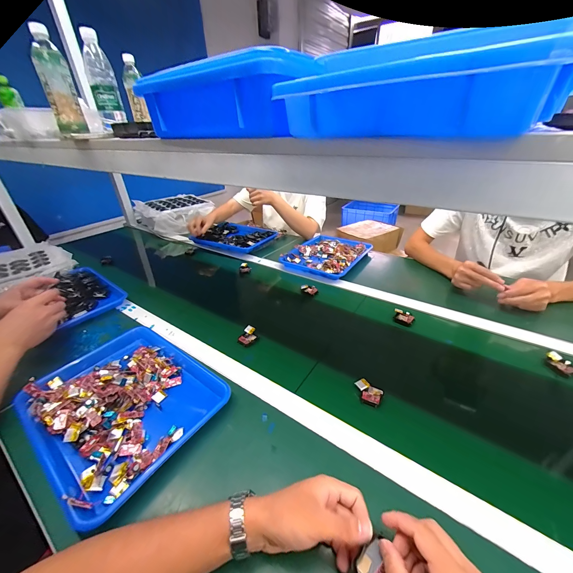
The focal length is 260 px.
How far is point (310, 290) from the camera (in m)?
0.800
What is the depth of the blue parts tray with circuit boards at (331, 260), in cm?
100.9
